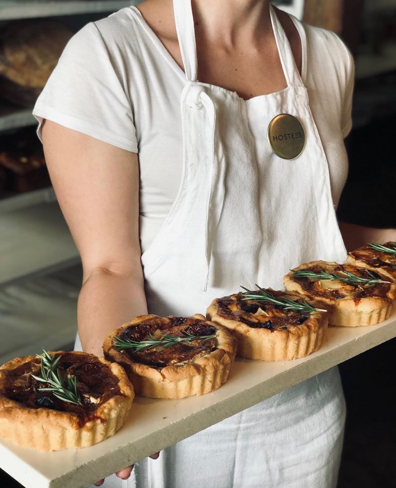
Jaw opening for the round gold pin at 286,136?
2.3 inches
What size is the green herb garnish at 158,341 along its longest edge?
3.7 inches
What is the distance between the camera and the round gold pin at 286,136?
46.2 inches
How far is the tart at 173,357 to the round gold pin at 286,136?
16.1 inches
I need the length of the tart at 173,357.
4.7 inches
